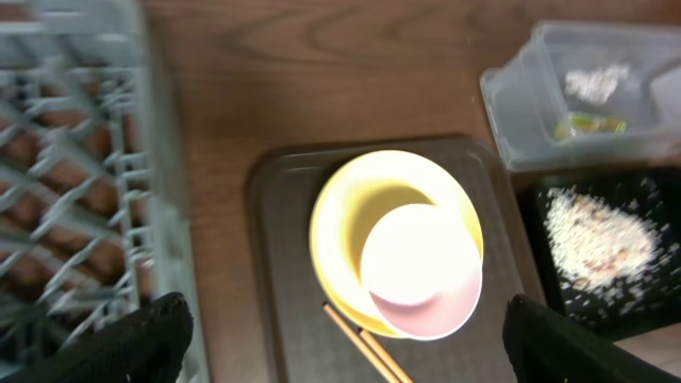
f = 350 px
* **L/R of the yellow plate located at (388, 179) w.r.t. gripper:** right
* **estimated depth of the yellow plate located at (388, 179):** 36.8 cm
